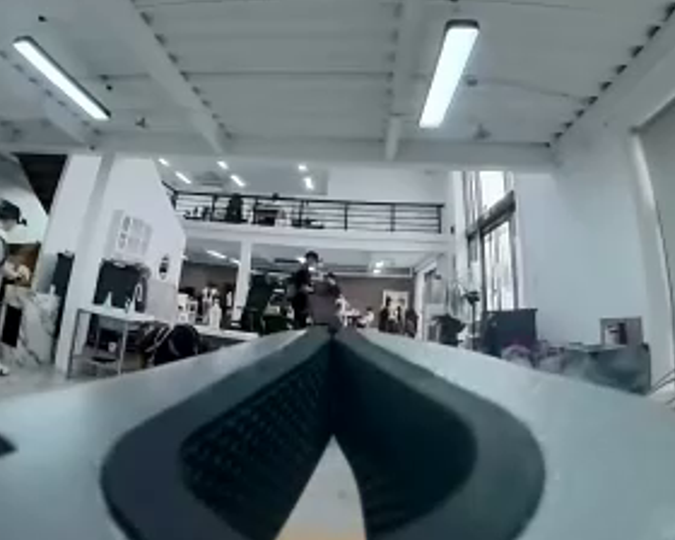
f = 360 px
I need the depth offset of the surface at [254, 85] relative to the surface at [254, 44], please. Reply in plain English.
In this image, the surface at [254, 85] is behind the surface at [254, 44] by roughly 0.56 m.
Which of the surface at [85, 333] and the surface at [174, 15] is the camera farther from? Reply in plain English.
Between the surface at [85, 333] and the surface at [174, 15], the object deeper in the scene is the surface at [85, 333].
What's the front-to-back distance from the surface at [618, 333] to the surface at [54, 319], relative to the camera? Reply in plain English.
The surface at [54, 319] is more remote from the camera than the surface at [618, 333] by 1.00 m.
